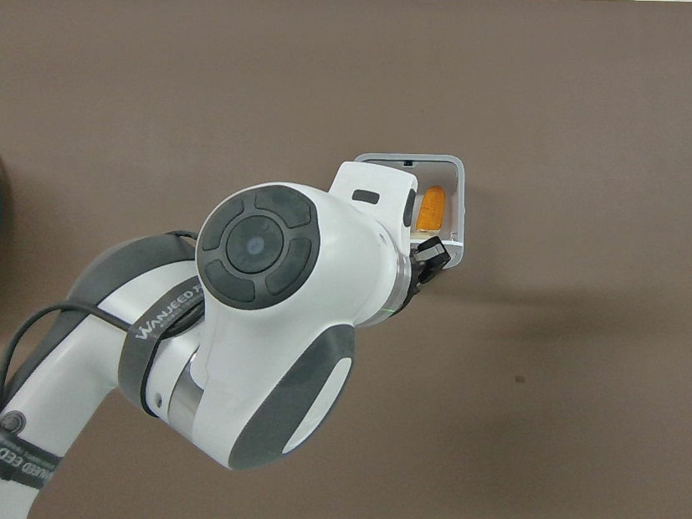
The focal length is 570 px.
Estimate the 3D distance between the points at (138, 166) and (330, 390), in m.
0.669
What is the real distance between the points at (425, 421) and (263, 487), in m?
0.250
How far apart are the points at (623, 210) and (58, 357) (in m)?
0.765
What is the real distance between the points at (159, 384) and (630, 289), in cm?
70.4
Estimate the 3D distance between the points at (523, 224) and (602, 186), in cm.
13.7
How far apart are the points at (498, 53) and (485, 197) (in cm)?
23.9
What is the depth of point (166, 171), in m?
0.884
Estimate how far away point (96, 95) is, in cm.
89.8
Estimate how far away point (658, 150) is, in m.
0.897
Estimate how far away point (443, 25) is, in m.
0.925
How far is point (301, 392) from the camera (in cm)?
34.0
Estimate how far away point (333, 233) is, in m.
0.322
